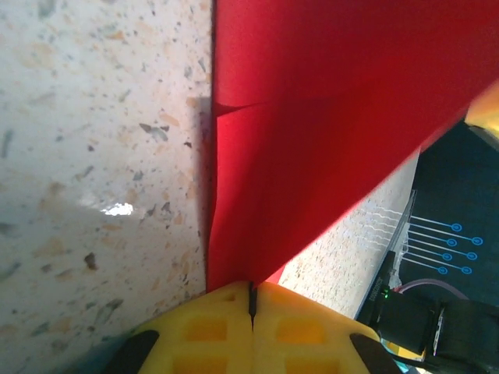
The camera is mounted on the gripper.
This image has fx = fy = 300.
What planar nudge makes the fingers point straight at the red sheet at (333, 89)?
1.9 cm to the right, 6.0 cm up
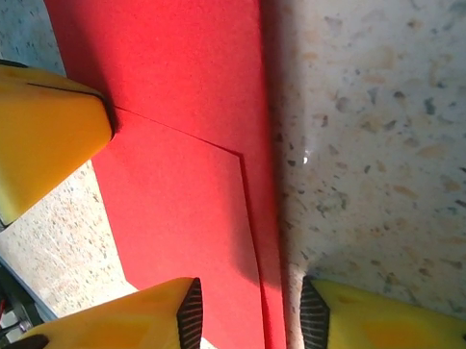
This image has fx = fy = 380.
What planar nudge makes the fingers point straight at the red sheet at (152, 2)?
2.3 cm to the left, 6.6 cm up
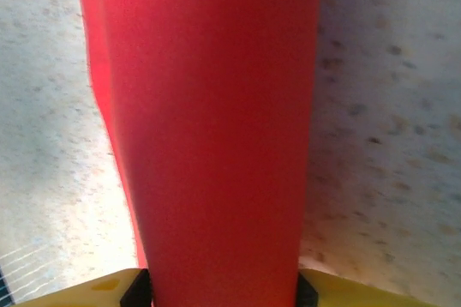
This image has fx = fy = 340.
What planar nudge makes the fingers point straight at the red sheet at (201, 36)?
0.3 cm to the left, 6.6 cm up
